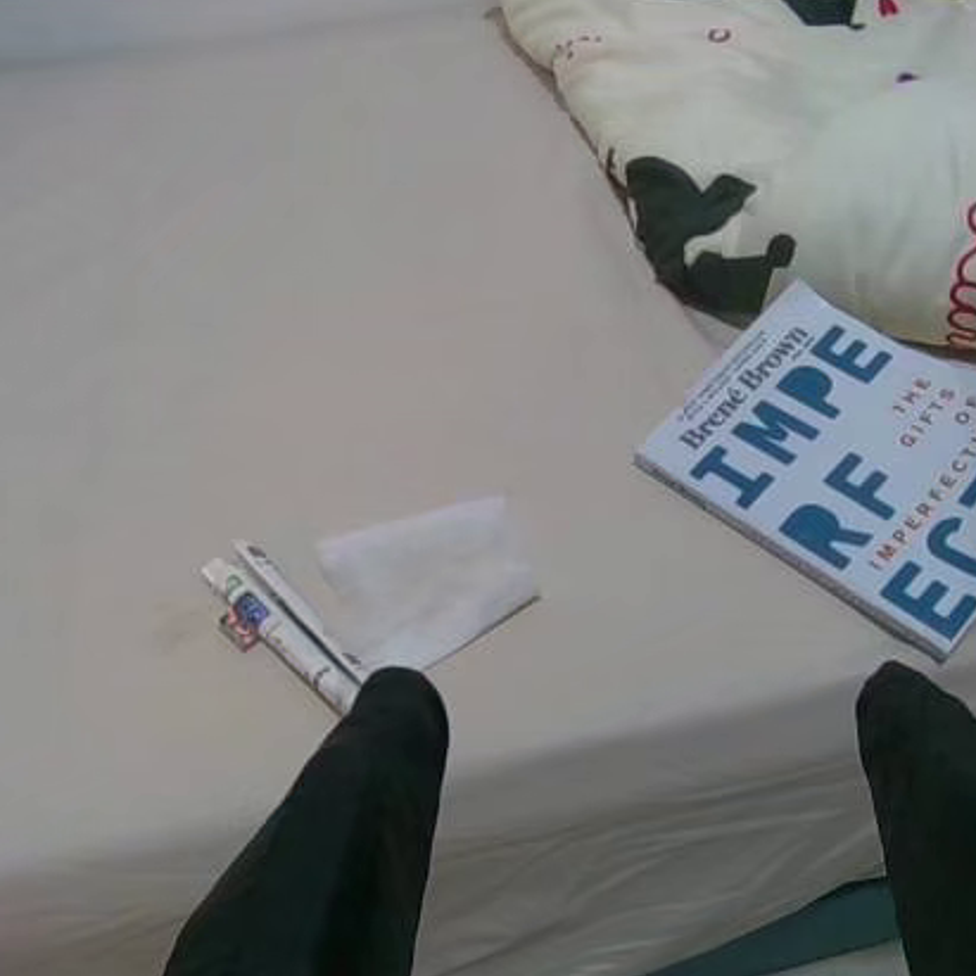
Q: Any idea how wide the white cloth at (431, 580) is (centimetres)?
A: 9.2 cm, roughly.
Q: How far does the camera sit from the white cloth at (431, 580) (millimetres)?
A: It's roughly 474 mm from the lens.
